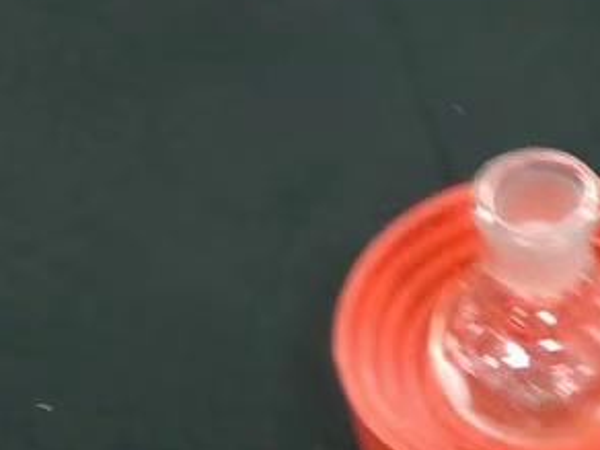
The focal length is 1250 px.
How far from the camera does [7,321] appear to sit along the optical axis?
1.269 ft

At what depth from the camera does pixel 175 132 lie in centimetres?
42.4

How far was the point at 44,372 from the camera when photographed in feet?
1.225

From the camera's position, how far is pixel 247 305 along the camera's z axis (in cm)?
37.7

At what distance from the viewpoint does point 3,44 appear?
0.464 metres

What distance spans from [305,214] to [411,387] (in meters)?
0.104

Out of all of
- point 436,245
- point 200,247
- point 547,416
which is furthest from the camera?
point 200,247

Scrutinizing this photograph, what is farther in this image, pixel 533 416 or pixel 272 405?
pixel 272 405

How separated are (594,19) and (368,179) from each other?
97 mm

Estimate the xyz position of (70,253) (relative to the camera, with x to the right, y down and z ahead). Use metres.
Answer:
(-0.073, 0.009, 0.399)

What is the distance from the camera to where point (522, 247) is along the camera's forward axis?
0.263 m

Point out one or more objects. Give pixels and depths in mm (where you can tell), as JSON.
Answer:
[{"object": "small clear round-bottom flask", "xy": [537, 309]}, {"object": "black cloth", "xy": [42, 389], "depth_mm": 370}]

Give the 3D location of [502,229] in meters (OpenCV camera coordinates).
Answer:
(0.042, 0.001, 0.261)

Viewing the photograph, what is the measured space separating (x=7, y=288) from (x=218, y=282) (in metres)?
0.069

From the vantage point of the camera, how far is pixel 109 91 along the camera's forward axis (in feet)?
1.448

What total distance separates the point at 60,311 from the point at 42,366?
20mm

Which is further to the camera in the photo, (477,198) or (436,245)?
(436,245)

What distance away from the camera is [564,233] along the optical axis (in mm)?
261
